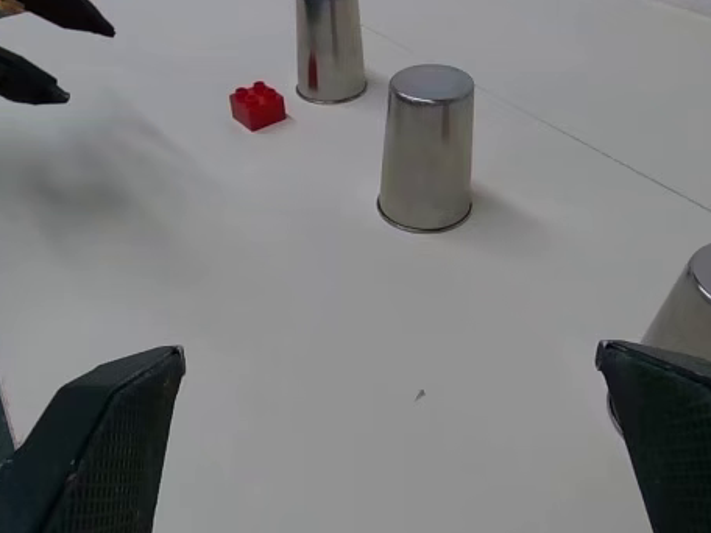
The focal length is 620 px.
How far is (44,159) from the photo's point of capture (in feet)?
1.418

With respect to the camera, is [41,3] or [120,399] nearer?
[120,399]

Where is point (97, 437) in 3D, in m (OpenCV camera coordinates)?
(-0.029, 0.019, 0.066)

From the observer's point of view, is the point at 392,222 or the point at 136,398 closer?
the point at 136,398

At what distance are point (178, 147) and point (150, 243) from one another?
109 mm

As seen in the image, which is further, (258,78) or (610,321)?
(258,78)

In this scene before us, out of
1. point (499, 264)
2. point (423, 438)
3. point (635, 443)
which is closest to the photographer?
point (635, 443)

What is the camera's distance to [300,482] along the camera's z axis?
0.778 ft

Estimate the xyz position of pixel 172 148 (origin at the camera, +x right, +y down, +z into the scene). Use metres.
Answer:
(-0.131, -0.084, 0.439)

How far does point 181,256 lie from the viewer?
34.8 centimetres

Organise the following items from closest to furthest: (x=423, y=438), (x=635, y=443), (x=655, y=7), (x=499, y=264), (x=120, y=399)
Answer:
(x=120, y=399), (x=635, y=443), (x=423, y=438), (x=499, y=264), (x=655, y=7)

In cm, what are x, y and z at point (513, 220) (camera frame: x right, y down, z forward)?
(9.3, -2.7, 36.8)

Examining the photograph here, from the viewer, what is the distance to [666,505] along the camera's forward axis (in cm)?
8.3

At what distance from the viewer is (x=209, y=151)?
1.425ft

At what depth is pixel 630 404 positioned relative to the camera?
9.5cm

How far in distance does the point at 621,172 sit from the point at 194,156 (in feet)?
0.931

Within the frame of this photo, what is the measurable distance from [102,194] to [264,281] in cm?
14.5

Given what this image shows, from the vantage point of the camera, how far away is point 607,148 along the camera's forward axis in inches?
16.74

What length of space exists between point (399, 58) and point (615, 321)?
1.059ft

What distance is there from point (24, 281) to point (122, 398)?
306mm

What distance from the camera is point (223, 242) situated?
0.357 m

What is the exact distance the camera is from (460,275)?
333 mm
